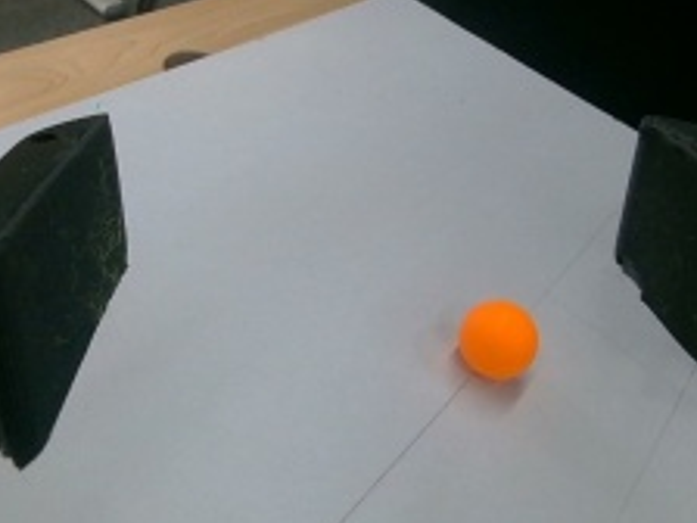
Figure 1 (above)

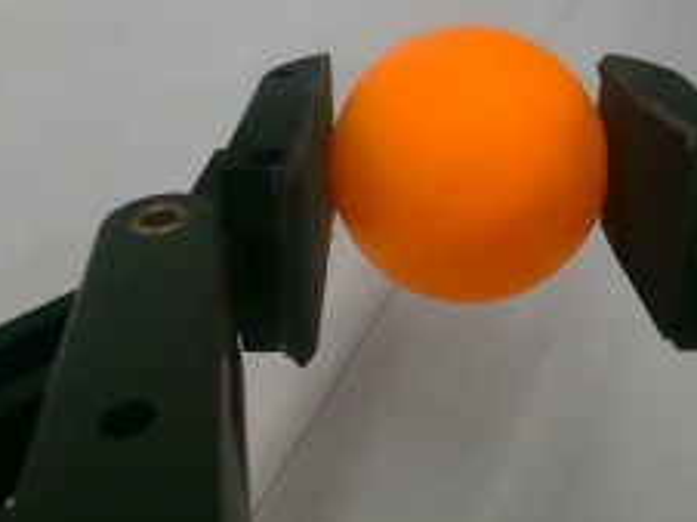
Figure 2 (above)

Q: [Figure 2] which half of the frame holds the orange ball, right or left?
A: right
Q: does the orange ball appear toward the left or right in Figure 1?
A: right
